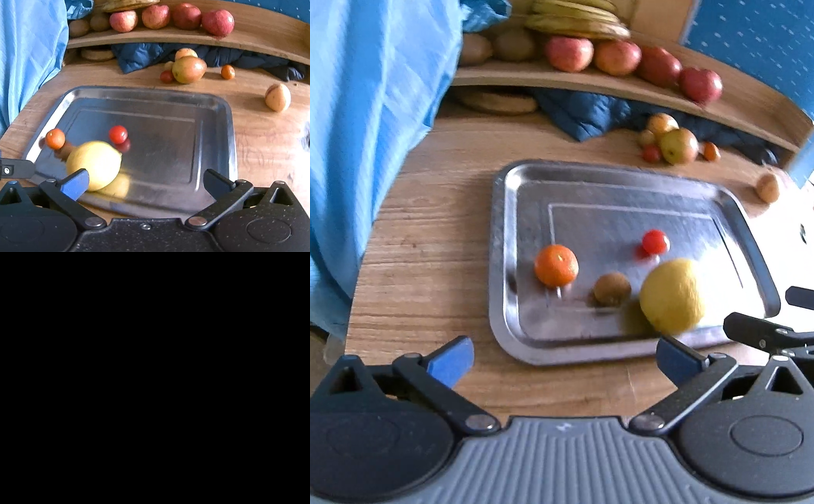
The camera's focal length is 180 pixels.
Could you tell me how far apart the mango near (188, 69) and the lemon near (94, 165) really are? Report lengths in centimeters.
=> 21.7 centimetres
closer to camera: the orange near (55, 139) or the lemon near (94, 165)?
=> The lemon
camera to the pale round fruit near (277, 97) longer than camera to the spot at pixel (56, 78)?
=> No
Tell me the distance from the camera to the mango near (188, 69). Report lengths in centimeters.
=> 28.8 centimetres
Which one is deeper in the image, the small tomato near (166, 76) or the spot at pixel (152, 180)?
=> The small tomato near (166, 76)
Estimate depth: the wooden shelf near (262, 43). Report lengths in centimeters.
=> 30.1 centimetres
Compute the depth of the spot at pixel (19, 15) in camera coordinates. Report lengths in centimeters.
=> 24.7 centimetres
